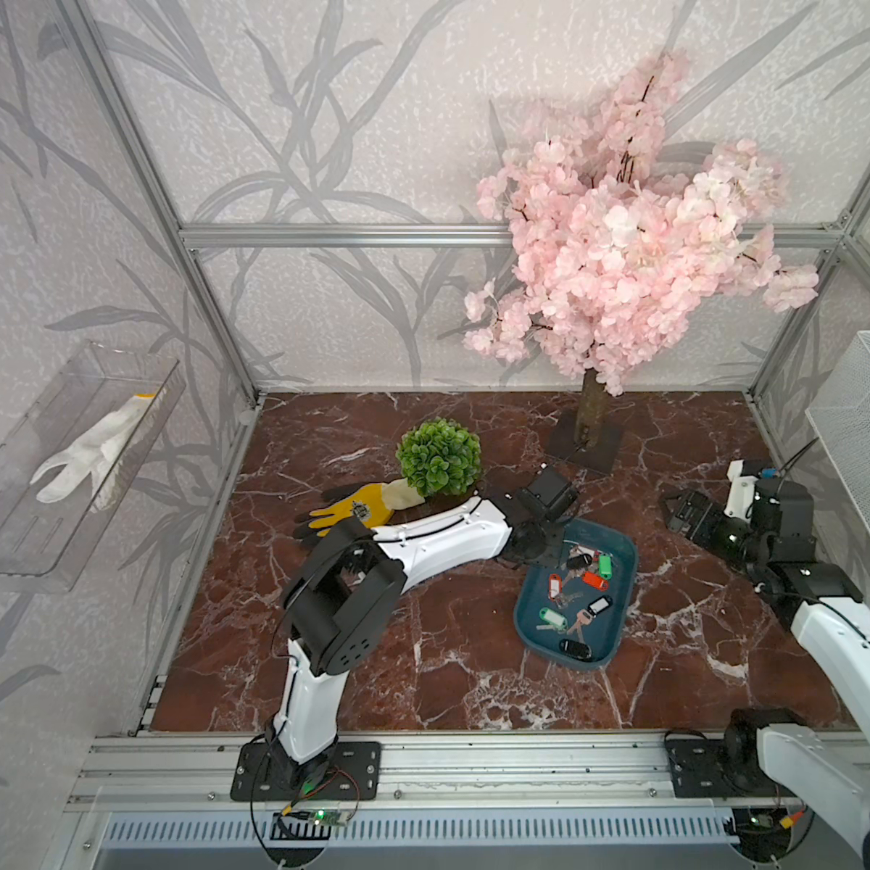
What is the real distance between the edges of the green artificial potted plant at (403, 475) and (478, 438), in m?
0.15
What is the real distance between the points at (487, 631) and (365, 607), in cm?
43.9
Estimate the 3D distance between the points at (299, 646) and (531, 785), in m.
0.42
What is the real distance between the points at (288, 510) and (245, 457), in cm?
18.5
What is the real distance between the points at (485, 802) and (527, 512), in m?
0.42
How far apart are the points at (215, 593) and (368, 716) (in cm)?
35.0
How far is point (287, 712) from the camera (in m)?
0.60
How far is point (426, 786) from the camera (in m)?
0.74
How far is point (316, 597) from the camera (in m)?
0.52
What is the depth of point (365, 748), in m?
0.76
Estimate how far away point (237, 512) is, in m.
1.03
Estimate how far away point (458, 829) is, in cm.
71.0
